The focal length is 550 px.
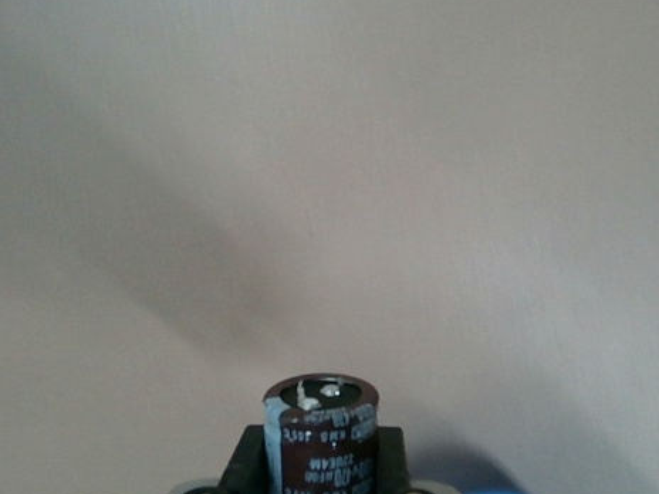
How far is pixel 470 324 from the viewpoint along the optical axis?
9.16 inches

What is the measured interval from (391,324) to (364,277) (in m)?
0.024

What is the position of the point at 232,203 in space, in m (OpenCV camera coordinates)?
(-0.039, -0.017, 0.225)

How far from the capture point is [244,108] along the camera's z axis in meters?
0.219

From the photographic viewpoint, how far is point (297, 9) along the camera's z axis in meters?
0.213

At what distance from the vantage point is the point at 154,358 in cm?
23.4

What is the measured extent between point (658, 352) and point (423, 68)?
161mm

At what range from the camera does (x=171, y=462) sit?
0.792 feet

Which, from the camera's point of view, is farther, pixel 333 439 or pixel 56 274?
pixel 56 274

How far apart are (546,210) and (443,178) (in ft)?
0.149

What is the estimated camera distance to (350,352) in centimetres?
23.4

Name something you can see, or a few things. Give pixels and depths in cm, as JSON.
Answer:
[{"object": "electrolytic capacitor", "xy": [320, 483], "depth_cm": 13.3}]

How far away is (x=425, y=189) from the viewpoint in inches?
8.82

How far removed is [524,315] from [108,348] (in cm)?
17.7

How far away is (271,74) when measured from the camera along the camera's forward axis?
217 millimetres

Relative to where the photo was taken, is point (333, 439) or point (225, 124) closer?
point (333, 439)

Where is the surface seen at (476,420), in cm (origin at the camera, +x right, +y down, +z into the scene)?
(6.6, 7.8, 24.0)
